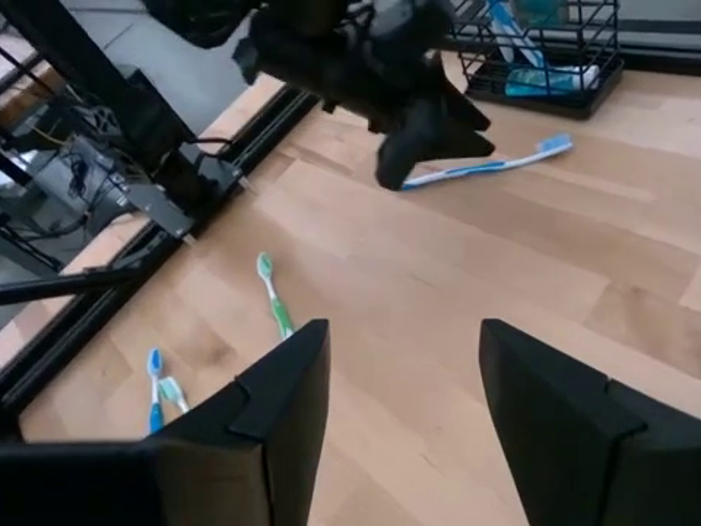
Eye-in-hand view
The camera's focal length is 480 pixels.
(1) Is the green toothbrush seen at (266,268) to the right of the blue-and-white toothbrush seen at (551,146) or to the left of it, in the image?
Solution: Left
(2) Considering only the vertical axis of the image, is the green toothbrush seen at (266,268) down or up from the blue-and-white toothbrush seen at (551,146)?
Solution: Down
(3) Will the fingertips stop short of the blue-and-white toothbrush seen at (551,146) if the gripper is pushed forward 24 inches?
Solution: No
